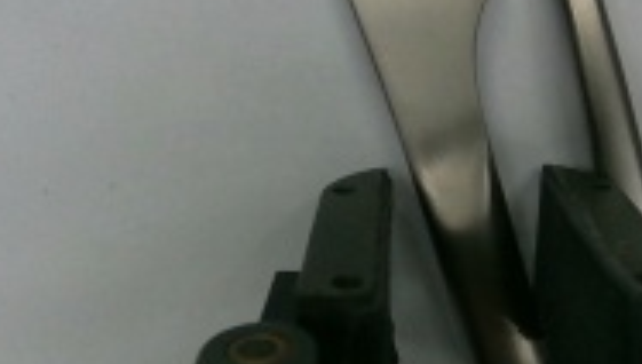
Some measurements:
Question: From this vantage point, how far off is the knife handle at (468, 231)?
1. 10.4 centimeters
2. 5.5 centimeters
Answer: 1

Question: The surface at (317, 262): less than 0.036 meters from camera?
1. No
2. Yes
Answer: 1

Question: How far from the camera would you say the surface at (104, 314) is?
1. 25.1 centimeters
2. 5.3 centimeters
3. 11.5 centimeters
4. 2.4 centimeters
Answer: 3

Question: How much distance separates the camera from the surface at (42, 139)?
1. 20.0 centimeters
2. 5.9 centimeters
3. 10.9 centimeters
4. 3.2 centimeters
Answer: 3

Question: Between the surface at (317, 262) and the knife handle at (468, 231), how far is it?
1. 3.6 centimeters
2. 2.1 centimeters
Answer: 1

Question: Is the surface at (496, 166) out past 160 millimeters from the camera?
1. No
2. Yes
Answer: 1

